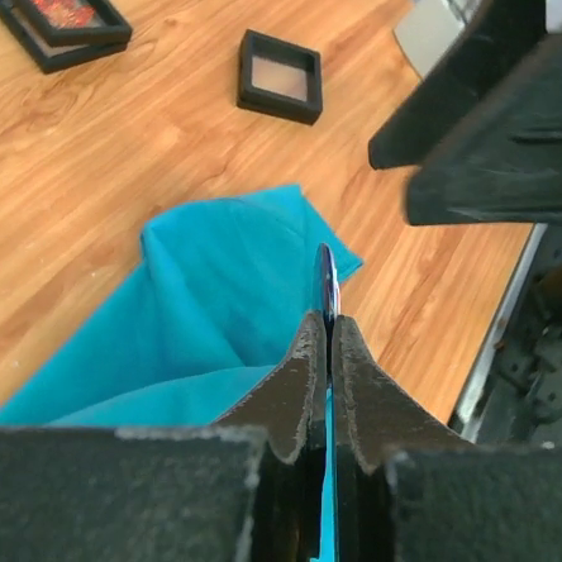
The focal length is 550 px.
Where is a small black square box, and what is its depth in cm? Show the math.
Position in the image: (280, 68)
Edges: (239, 67), (320, 87)
Apparent size = sqrt((320 - 239)^2 + (87 - 67)^2) = 83 px
Actual size: about 7.3 cm
Distance = focal length * actual size / apparent size = 550 * 7.3 / 83 = 48.4 cm
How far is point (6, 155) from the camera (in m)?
0.35
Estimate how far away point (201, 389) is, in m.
0.27
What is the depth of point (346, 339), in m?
0.12
